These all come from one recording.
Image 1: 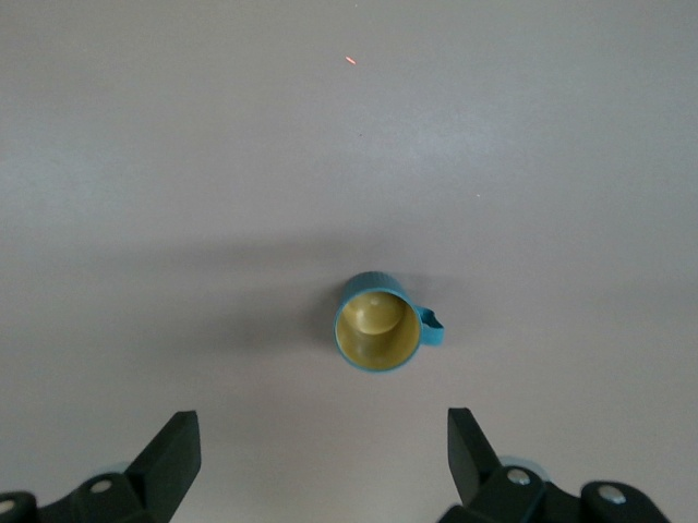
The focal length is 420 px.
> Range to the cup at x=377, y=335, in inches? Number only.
19
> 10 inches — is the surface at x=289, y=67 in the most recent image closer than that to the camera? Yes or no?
No.
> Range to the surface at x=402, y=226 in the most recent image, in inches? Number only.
18
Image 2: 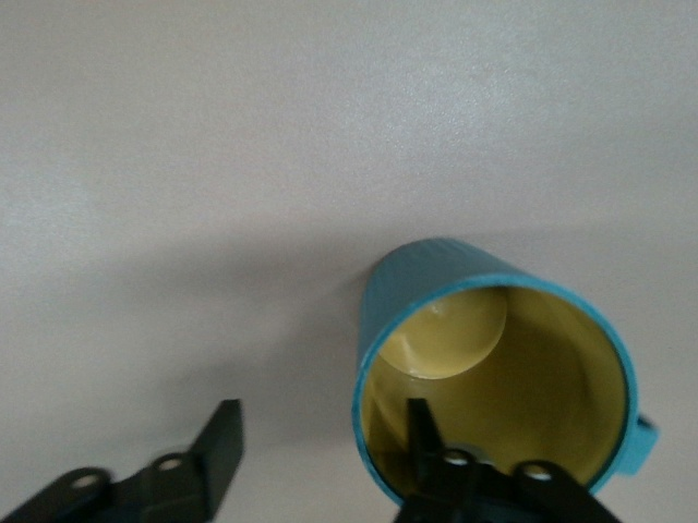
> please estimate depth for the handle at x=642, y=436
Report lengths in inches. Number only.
8
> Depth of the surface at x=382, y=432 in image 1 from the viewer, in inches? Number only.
20
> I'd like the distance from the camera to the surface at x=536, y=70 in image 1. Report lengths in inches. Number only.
17
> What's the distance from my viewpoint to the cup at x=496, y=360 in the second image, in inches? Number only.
8
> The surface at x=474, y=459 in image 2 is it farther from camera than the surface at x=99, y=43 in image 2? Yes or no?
No.
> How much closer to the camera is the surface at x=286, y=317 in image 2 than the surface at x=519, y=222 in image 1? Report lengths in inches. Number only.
10
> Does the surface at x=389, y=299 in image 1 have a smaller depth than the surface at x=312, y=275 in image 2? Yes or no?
No.
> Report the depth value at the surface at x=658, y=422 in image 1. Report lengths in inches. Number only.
19
